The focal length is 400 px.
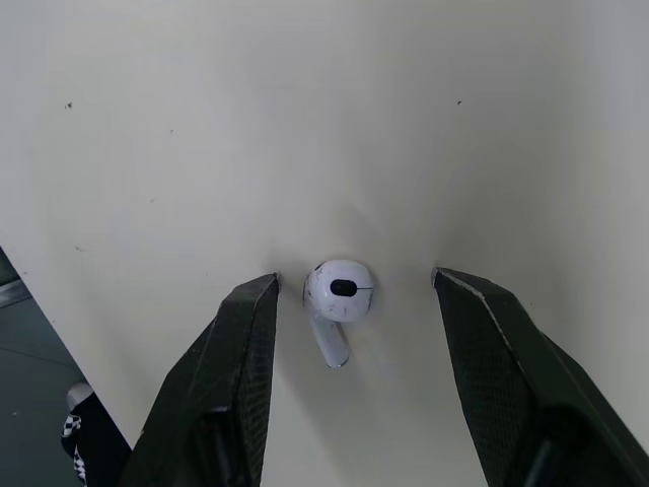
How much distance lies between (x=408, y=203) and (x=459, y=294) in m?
0.026

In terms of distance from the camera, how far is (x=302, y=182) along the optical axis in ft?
0.323

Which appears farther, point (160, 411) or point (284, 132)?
point (284, 132)

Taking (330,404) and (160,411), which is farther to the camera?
(330,404)

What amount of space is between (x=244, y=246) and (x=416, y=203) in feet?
0.150

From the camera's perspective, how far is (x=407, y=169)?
96mm

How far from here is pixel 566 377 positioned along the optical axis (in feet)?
0.204

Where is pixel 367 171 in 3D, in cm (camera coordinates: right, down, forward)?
(1.0, -1.8, 9.7)

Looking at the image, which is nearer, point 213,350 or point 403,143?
point 213,350

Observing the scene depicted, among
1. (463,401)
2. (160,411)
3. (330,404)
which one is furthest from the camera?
(330,404)

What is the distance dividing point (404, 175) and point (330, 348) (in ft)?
0.165

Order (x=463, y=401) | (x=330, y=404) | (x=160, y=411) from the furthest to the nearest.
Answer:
(x=330, y=404) → (x=463, y=401) → (x=160, y=411)

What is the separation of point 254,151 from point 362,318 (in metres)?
0.051

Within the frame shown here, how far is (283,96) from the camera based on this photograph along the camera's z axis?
9.3cm

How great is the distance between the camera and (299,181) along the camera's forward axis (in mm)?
98

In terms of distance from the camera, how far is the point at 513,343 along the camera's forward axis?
0.213ft

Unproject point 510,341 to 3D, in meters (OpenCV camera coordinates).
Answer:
(0.031, 0.016, 0.065)

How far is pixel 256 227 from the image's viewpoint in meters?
0.103

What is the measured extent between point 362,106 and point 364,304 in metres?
0.049

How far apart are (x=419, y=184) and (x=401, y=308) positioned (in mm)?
34

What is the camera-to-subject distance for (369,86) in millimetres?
91

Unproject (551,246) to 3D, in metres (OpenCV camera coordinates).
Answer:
(0.057, 0.000, 0.099)

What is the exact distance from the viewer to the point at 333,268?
0.100 m
